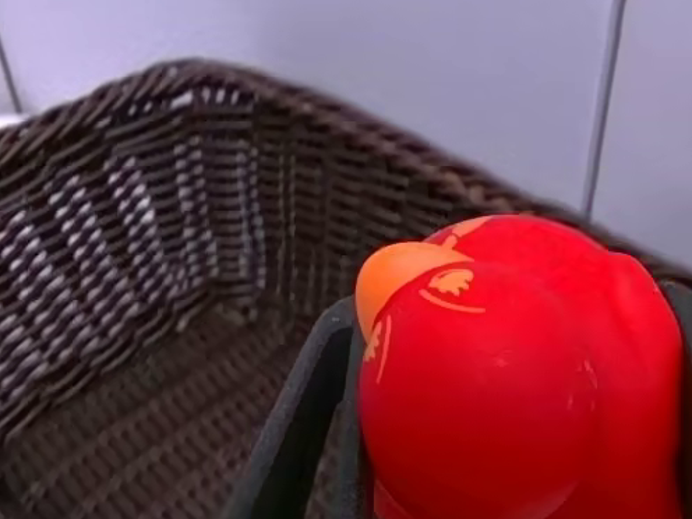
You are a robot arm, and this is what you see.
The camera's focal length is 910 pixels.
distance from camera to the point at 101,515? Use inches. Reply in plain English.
It's about 13.5 inches away.
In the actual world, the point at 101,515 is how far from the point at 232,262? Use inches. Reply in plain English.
Around 5.3 inches, point to point.
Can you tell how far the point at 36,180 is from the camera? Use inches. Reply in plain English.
It's 14.8 inches away.
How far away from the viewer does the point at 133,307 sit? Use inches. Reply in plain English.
16.3 inches.
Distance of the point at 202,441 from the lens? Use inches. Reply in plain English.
14.8 inches from the camera.
